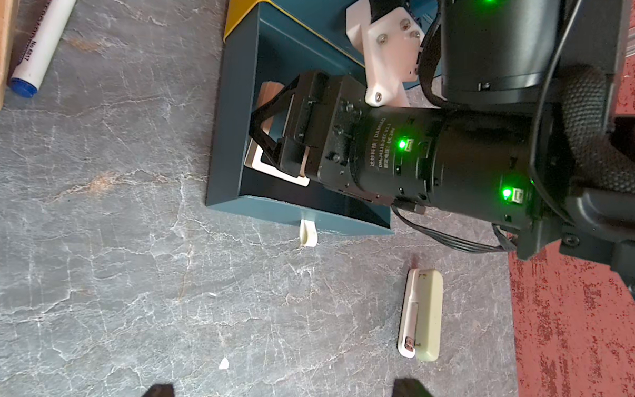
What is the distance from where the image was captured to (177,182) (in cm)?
28.9

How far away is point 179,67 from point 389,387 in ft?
1.331

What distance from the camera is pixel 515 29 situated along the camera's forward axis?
0.484 feet

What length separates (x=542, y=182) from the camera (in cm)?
16.4

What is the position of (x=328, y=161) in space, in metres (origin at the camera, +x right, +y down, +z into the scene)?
(0.006, -0.022, 0.229)

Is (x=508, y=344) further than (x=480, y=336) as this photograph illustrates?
Yes

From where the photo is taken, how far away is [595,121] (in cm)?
14.7

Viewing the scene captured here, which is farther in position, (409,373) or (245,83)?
(409,373)

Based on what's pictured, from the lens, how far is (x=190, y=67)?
31.2 cm

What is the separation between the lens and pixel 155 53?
11.46 inches

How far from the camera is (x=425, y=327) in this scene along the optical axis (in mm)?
442

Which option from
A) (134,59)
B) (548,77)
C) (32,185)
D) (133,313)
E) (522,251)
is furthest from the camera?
(134,59)

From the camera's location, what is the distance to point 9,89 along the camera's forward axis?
0.714 ft

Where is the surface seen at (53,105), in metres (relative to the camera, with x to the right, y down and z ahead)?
(-0.187, -0.062, 0.233)

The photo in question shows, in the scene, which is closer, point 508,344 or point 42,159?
point 42,159

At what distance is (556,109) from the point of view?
15.7 centimetres

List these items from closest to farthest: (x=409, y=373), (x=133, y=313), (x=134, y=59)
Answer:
1. (x=133, y=313)
2. (x=134, y=59)
3. (x=409, y=373)

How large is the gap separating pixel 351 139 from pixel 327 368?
245 mm

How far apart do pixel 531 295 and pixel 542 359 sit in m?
0.110

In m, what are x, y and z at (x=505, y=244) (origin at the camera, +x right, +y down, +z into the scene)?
(0.099, 0.023, 0.199)

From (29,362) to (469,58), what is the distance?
0.294 m

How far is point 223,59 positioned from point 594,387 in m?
0.776

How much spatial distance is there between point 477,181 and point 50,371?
0.276m
